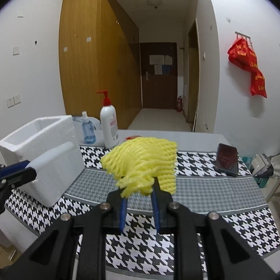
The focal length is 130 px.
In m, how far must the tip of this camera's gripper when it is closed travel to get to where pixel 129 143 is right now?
0.041

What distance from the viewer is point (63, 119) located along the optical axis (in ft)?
0.869

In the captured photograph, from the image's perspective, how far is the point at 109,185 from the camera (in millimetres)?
303

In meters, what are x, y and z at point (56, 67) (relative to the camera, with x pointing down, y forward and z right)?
(-0.947, 1.249, -1.069)

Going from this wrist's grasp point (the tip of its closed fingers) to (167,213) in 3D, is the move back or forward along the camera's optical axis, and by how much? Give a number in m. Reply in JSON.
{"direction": "back", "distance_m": 0.054}

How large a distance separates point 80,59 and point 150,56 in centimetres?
264.6

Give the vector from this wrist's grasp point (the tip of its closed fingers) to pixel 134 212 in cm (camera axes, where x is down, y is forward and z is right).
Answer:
(10.0, 10.4, -1.0)

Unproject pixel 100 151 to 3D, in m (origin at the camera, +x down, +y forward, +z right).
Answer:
(0.040, 0.444, -0.138)

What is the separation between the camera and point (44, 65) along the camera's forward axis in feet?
3.474

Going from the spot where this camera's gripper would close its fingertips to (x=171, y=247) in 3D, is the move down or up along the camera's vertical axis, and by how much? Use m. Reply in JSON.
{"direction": "down", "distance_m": 0.133}

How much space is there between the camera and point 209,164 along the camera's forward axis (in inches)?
13.87

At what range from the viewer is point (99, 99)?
57.26 inches

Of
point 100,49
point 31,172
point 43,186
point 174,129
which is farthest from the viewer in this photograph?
point 174,129

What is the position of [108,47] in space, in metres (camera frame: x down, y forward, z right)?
(-1.270, 1.438, -0.417)

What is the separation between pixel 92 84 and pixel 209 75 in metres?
1.382

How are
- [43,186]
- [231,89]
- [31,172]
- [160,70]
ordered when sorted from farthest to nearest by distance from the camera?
[160,70] → [231,89] → [43,186] → [31,172]

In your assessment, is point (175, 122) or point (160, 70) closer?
point (175, 122)

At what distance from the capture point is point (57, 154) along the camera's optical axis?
15.4 cm

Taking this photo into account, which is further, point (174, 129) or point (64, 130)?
point (174, 129)

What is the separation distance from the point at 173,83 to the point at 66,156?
3.784 meters

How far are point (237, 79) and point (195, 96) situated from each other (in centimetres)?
157.6

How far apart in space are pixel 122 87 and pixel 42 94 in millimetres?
1363

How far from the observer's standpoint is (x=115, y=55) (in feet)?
5.544

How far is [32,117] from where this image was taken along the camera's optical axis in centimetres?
104.9

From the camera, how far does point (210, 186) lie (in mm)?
273

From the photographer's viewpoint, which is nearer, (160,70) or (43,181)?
(43,181)

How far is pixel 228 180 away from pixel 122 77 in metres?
2.265
